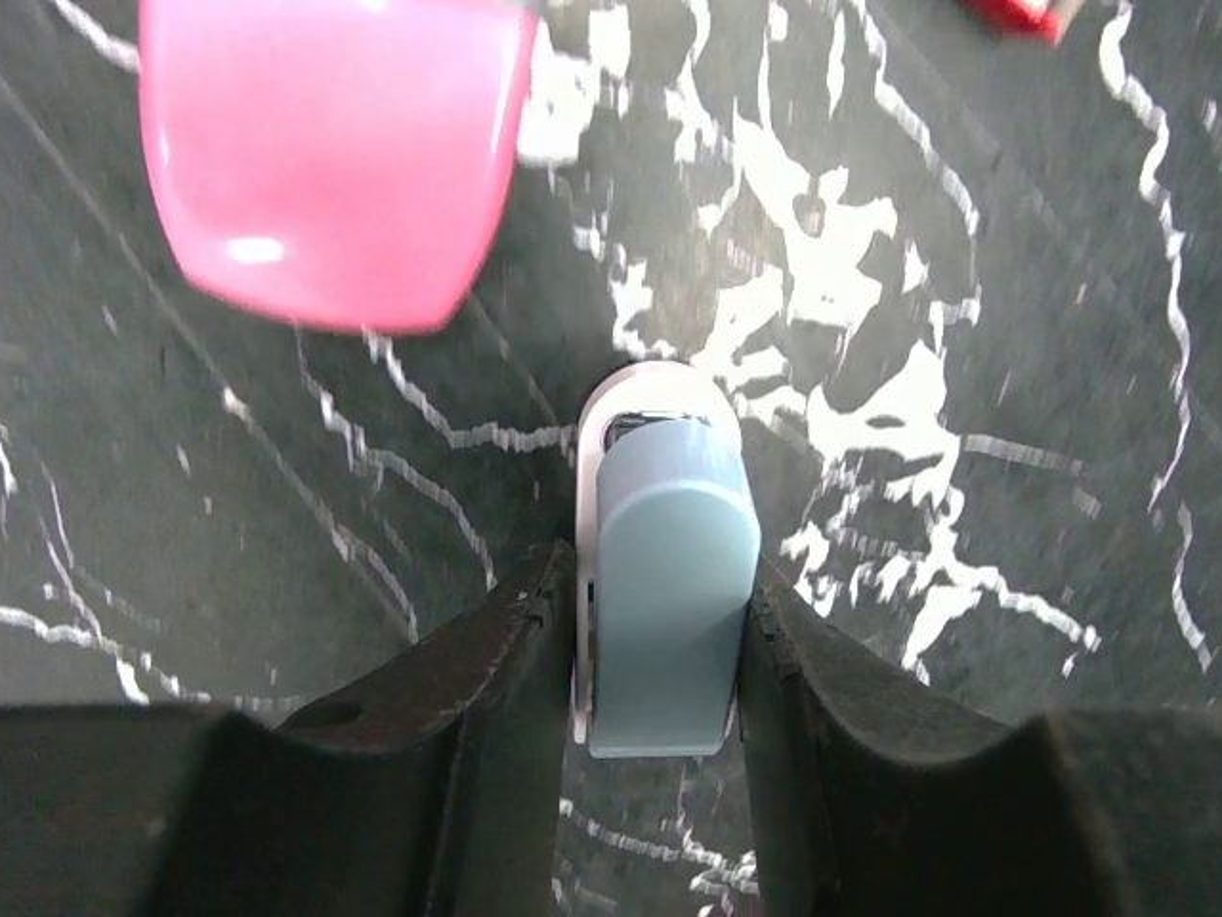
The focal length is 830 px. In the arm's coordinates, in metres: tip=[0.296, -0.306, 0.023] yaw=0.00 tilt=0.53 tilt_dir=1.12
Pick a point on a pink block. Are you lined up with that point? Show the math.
Pink block: at (329, 106)
Where the gripper would land: (653, 564)
Error right in the picture ≈ -0.042 m
Error up in the picture ≈ 0.076 m
Picture right, in the arm's axes = (cos(yaw), sin(yaw)) = (cos(0.00), sin(0.00)) = (1.000, 0.000)
Picture up, in the arm's axes = (-sin(yaw), cos(yaw)) = (0.000, 1.000)
Move = error right × picture right + error up × picture up = -0.042 × (1.000, 0.000) + 0.076 × (0.000, 1.000) = (-0.042, 0.076) m
New position = tip + move = (0.296, -0.306) + (-0.042, 0.076) = (0.254, -0.230) m
Length of the move = √((-0.042)² + 0.076²) = 0.087 m
Lined up (within 0.02 m)? 0.087 ≥ 0.02, so no
